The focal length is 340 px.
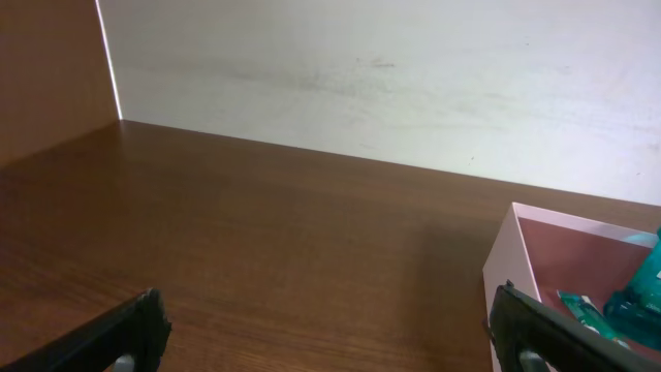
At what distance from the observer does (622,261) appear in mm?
326

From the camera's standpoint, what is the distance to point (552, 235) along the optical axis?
0.34 meters

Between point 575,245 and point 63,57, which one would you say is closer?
point 575,245

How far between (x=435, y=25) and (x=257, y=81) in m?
0.31

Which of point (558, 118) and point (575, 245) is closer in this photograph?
point (575, 245)

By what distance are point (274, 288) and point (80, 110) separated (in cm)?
53.5

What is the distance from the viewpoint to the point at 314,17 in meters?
0.54

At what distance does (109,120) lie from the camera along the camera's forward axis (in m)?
0.67

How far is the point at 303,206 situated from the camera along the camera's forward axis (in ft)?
1.54

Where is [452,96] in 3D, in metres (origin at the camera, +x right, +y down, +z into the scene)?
(0.202, -0.150, 0.556)

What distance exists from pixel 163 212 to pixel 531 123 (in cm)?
57.7

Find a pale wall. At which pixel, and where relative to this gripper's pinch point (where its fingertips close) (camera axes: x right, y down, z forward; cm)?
(392,71), offset (10.3, -22.5, 46.0)

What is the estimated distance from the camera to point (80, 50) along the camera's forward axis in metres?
0.58

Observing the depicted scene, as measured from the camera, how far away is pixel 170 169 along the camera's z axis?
52.9 centimetres

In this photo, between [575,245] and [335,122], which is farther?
[335,122]

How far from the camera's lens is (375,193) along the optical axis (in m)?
0.52

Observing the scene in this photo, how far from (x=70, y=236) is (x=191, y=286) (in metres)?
0.17

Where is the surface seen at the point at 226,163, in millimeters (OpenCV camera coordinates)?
(-177, -39, 565)
